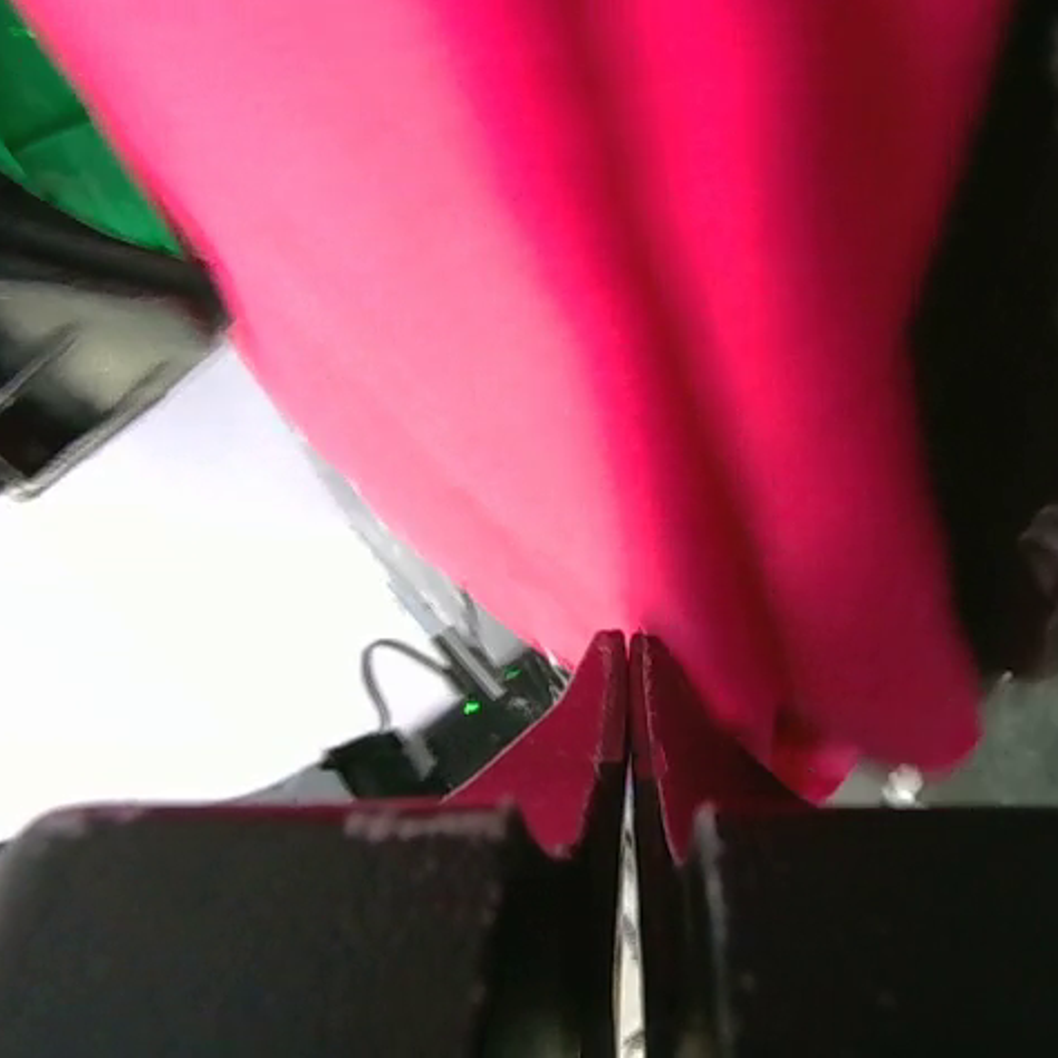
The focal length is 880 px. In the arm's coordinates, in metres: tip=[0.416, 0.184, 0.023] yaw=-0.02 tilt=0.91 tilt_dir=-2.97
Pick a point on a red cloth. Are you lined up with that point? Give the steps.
Red cloth: at (568, 260)
Going straight down, the gripper lands at: (688, 601)
Error right in the image ≈ -0.004 m
Error up in the image ≈ 0.082 m
Image right, in the arm's axes = (cos(yaw), sin(yaw)) = (cos(-0.02), sin(-0.02)) = (1.000, -0.020)
Image up, in the arm's axes = (-sin(yaw), cos(yaw)) = (0.020, 1.000)
Move = error right * image right + error up * image up = -0.004 * (1.000, -0.020) + 0.082 * (0.020, 1.000) = (-0.002, 0.082) m
New position = tip + move = (0.416, 0.184) + (-0.002, 0.082) = (0.414, 0.266) m
Distance to move = sqrt((-0.002)^2 + 0.082^2) = 0.082 m
Lined up (within 0.02 m)? 0.082 >= 0.02, so no
